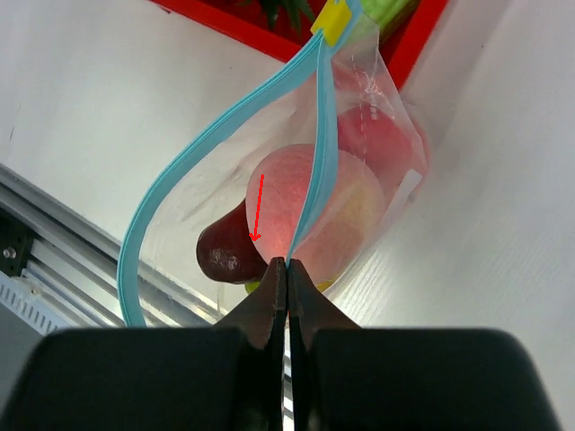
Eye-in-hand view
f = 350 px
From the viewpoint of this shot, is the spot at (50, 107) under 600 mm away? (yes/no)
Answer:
Yes.
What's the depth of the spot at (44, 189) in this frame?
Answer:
About 416 mm.
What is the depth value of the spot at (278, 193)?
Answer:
About 170 mm.
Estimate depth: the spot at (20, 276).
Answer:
About 441 mm.
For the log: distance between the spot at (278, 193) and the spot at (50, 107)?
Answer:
About 371 mm.
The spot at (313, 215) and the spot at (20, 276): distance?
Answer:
About 461 mm.
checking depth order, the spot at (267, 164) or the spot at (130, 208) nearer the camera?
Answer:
The spot at (267, 164).
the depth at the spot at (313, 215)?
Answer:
About 155 mm.
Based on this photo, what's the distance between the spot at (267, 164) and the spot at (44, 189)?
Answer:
About 370 mm.
